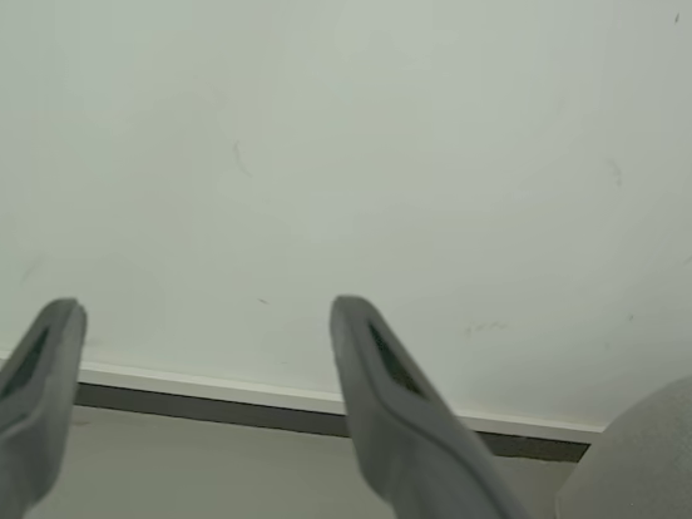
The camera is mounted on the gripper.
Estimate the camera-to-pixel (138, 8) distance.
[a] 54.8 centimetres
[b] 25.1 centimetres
a
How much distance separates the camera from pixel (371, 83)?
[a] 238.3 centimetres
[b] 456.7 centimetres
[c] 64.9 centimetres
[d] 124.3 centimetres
c
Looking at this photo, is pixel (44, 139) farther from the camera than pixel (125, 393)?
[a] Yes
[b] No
b
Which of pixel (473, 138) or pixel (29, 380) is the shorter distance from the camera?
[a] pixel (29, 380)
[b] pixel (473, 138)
a
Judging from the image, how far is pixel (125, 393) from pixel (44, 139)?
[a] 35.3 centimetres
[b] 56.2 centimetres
a
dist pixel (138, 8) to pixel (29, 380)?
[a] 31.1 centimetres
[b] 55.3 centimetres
b
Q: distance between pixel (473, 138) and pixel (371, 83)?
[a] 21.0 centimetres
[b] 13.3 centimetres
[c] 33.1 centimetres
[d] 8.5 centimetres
b
